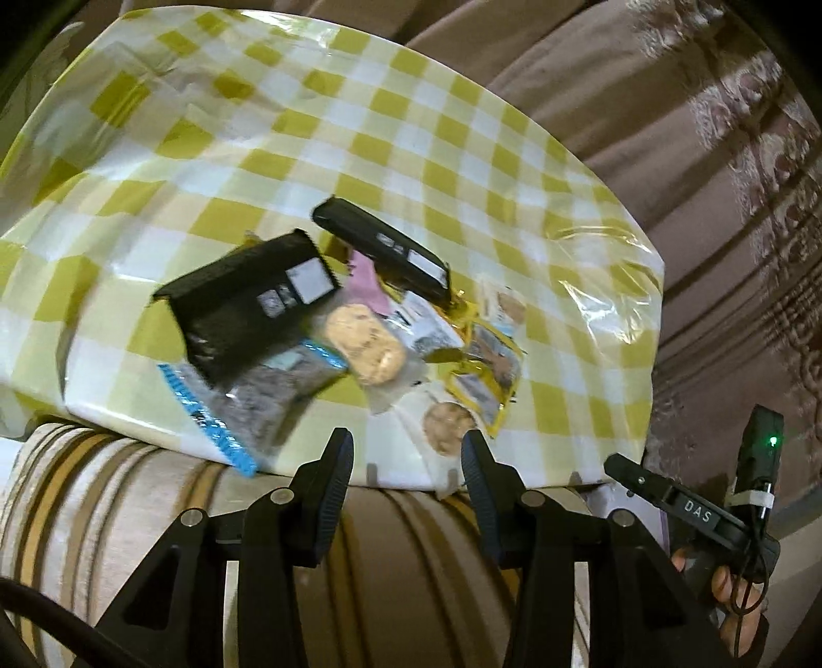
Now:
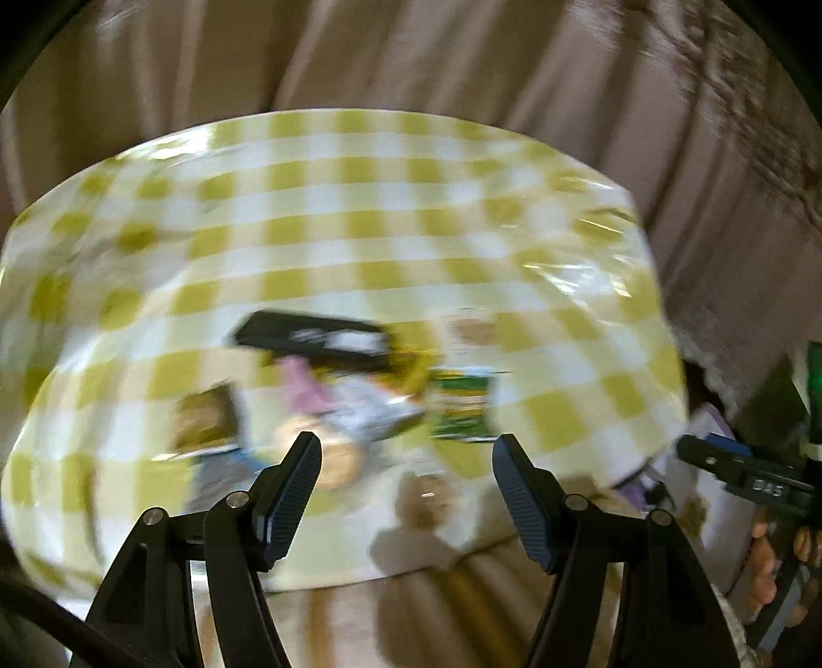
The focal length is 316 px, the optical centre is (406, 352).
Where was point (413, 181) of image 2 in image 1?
[494, 165]
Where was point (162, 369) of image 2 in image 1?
[215, 210]
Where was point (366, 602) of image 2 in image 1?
[373, 506]
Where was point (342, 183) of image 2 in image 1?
[434, 135]
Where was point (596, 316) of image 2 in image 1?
[598, 347]
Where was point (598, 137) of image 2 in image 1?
[655, 210]
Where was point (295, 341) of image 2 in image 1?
[378, 241]
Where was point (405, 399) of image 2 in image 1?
[456, 333]
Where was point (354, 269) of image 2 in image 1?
[422, 209]
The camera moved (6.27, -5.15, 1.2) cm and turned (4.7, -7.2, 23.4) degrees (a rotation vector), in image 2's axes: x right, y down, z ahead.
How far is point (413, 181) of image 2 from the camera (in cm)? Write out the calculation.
In image 1: (494, 165)
Lens distortion: too large to triangulate
Depth ≈ 45.6 cm
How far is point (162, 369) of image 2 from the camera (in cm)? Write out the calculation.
In image 1: (215, 210)
Lens distortion: too large to triangulate
Depth ≈ 23.7 cm
